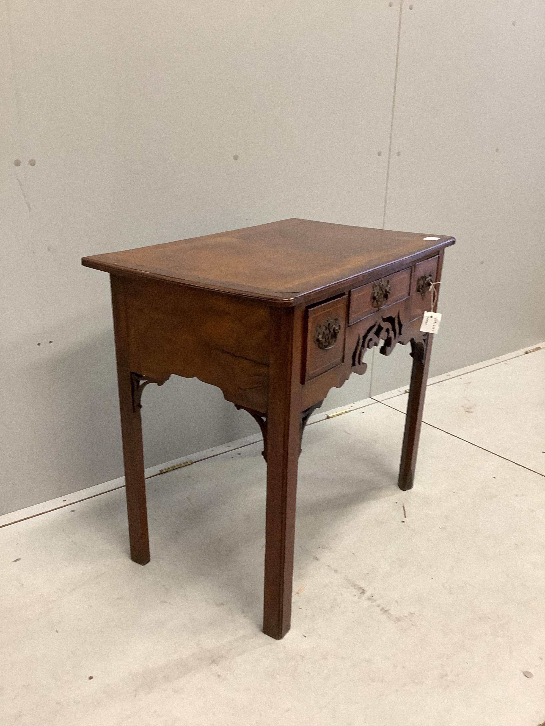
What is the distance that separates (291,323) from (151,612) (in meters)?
0.80

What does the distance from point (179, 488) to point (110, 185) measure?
0.93m

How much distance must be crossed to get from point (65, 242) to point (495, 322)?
2.16 meters

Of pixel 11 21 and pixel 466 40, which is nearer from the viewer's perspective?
pixel 11 21

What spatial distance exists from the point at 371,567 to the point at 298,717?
0.50 meters

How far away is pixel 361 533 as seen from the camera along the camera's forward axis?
5.69ft

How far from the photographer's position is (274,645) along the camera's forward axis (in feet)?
4.42

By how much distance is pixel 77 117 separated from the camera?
1.59 metres

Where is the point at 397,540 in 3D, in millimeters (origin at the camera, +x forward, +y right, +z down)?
(1711, 349, 497)

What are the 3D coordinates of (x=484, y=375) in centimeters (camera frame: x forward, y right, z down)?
(292, 101, 6)

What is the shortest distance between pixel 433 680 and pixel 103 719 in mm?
663

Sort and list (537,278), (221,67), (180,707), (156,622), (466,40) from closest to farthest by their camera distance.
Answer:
(180,707), (156,622), (221,67), (466,40), (537,278)

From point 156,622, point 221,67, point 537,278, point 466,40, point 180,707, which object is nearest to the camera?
point 180,707

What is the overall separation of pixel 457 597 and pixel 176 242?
44.5 inches

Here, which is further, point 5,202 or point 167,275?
point 5,202

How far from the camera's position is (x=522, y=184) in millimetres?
2867

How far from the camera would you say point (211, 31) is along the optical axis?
1740 mm

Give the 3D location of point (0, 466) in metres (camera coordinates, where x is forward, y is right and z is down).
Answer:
(1.72, -0.76, 0.29)

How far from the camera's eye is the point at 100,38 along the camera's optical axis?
1565mm

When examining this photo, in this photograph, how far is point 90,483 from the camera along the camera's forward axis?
6.26ft

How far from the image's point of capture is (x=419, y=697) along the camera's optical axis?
4.03ft

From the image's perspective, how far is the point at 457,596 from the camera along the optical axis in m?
1.51

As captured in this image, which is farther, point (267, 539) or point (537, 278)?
point (537, 278)
